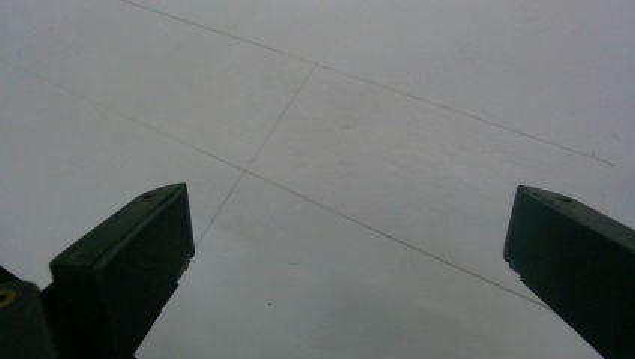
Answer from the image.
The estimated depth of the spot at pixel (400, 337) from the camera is 0.152 m.
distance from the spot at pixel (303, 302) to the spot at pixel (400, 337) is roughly 0.049 m
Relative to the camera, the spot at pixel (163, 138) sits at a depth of 0.210 m.
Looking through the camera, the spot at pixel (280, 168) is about 0.195 m away.
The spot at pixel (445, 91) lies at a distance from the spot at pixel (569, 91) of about 0.077 m.
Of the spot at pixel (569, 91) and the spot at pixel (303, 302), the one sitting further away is the spot at pixel (569, 91).
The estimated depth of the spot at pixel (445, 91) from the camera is 0.211 m.
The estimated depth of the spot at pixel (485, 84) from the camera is 0.211 m.
